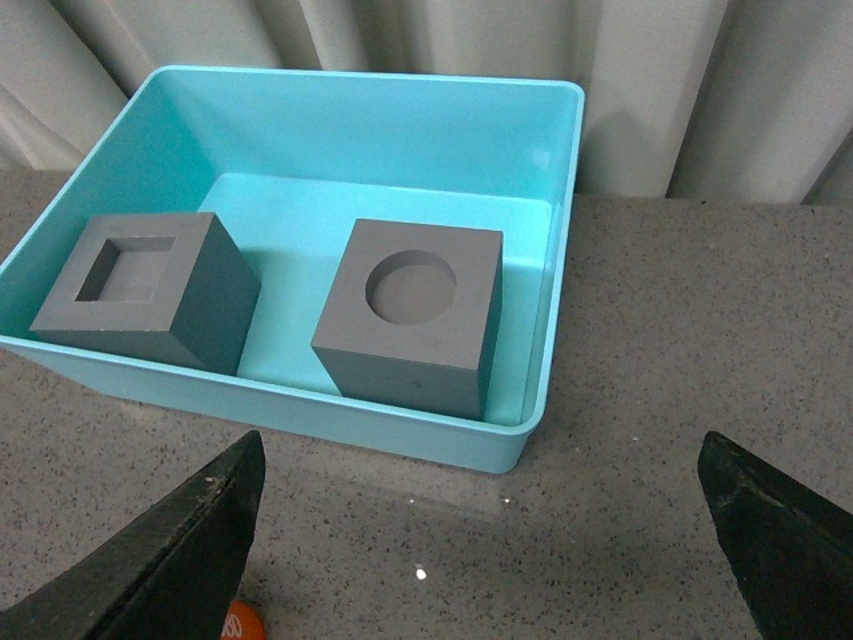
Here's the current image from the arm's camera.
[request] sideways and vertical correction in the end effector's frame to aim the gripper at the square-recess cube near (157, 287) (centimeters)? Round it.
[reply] 17 cm to the left, then 7 cm down
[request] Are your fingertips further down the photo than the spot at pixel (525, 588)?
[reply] no
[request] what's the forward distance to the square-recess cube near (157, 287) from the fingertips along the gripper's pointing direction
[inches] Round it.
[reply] around 8 in
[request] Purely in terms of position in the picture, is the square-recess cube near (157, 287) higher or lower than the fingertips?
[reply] higher
